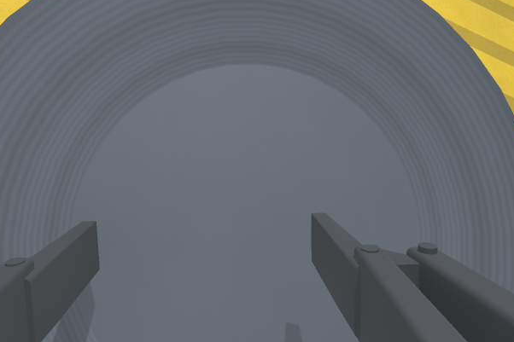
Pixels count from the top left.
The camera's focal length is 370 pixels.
[INFO] lateral and vertical fingertip move to the plate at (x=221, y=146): right: 1 cm, up: 3 cm
[INFO] gripper advance needed to reach the surface at (x=460, y=184): 3 cm
[INFO] the surface at (x=460, y=184) offset left or right of the jaws: right: 12 cm
[INFO] camera depth of the plate: 16 cm
[INFO] tip-to-surface at (x=505, y=128) offset: right: 14 cm, up: 4 cm, forward: 3 cm
[INFO] EE vertical move in image to aim at the surface at (x=460, y=184): up
